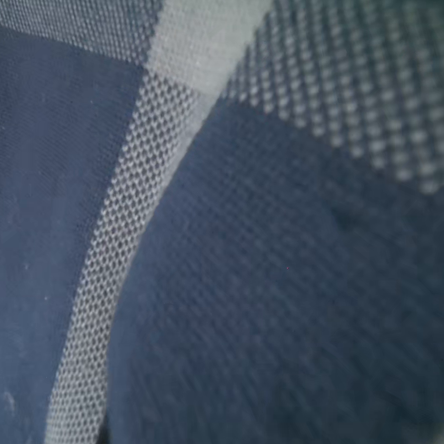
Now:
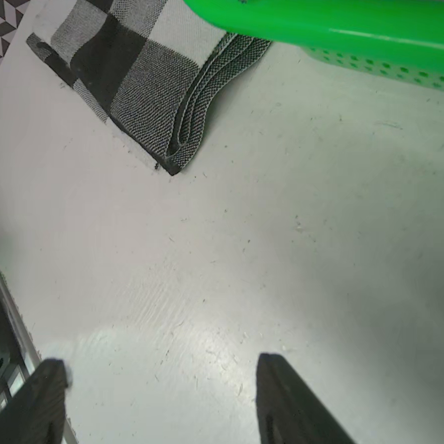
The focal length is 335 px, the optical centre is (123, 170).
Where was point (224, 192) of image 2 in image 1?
hidden
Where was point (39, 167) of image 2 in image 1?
out of view
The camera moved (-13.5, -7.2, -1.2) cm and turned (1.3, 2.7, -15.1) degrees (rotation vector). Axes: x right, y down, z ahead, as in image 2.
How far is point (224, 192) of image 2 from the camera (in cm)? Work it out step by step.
In image 1: hidden, so can't triangulate
Estimated depth ~ 21.7 cm
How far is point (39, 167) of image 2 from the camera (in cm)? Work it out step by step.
In image 1: out of view, so can't triangulate
Estimated depth ~ 36.1 cm
